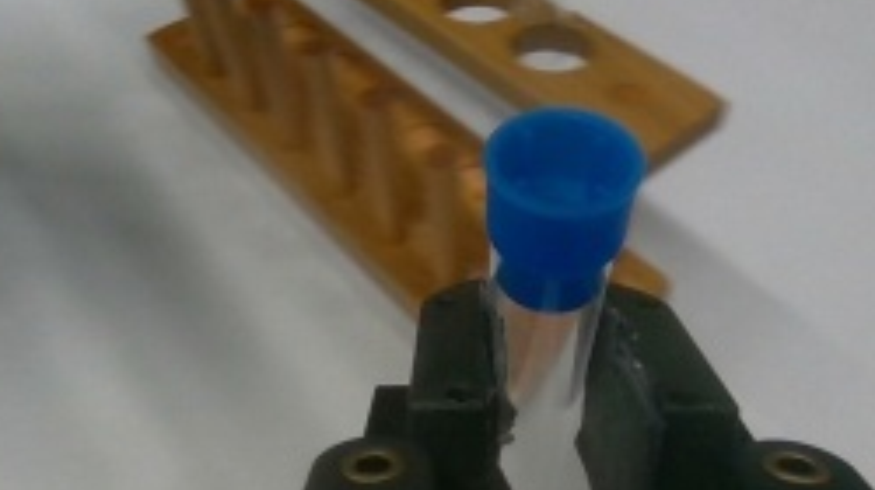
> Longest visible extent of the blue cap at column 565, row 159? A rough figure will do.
0.02 meters
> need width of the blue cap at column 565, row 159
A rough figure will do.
0.01 meters
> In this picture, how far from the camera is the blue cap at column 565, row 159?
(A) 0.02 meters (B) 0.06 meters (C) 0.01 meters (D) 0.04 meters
B
